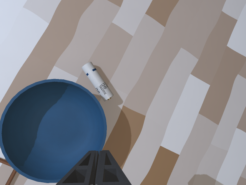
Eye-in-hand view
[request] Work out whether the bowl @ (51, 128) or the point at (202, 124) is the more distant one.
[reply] Of the two, the bowl @ (51, 128) and the point at (202, 124), the farther is the point at (202, 124).
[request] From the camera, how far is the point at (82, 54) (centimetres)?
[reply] The depth of the point at (82, 54) is 21cm.
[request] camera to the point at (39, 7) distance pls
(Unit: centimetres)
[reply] Seen from the camera, the point at (39, 7) lies at a depth of 20cm.
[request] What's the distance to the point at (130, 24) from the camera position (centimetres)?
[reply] Measured from the camera, the point at (130, 24) is 22cm away.
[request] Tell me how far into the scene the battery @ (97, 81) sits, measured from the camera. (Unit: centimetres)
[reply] Along the camera's viewing axis, the battery @ (97, 81) is 20cm out.
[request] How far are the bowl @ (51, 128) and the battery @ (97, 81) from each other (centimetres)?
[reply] The battery @ (97, 81) lies at a distance from the bowl @ (51, 128) of about 8cm.
